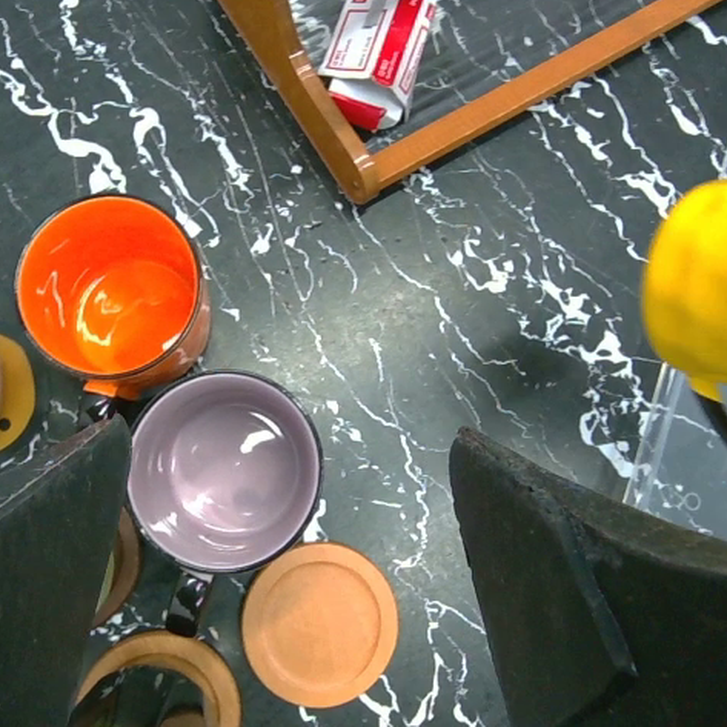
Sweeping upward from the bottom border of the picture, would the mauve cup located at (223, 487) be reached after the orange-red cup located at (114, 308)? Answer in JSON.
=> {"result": "no"}
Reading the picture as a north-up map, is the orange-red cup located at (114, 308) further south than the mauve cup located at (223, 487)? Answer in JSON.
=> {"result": "no"}
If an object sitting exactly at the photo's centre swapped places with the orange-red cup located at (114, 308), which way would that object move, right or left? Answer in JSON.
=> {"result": "left"}
